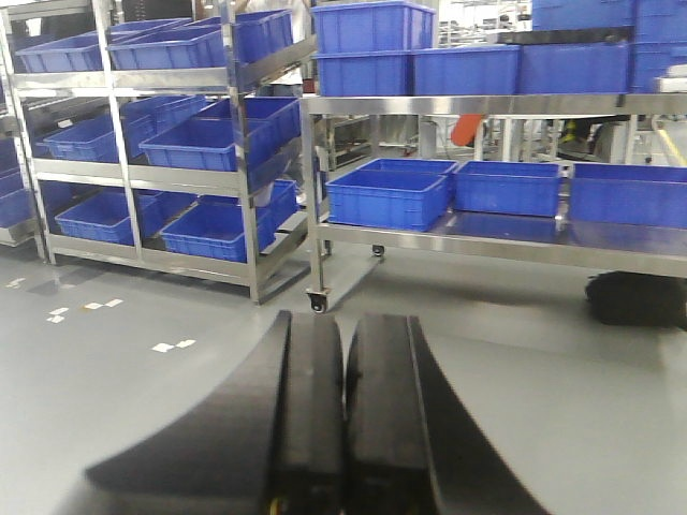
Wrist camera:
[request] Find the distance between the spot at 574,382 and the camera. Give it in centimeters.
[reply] 160.2 centimeters
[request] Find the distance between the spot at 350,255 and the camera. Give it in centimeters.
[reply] 270.6 centimeters
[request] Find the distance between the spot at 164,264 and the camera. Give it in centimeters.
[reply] 237.6 centimeters
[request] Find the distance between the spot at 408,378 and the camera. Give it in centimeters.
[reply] 8.9 centimeters
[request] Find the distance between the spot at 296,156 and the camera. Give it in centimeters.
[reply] 252.7 centimeters
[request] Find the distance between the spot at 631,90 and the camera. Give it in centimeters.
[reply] 165.8 centimeters
